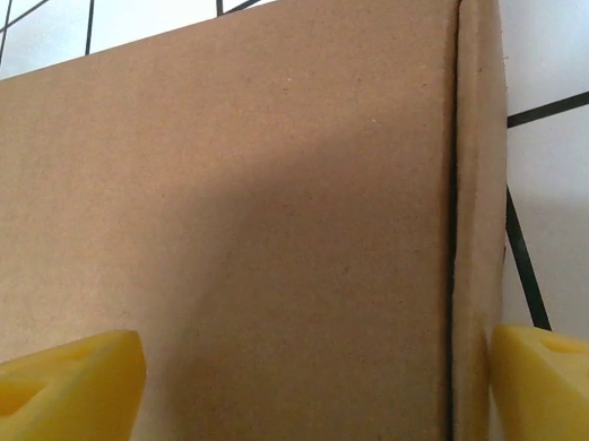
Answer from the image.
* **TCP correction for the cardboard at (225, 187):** left 0.9 in, up 0.8 in
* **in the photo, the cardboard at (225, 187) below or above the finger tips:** above
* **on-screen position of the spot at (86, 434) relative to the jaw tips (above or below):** below
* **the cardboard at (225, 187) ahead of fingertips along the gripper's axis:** 1.4 in
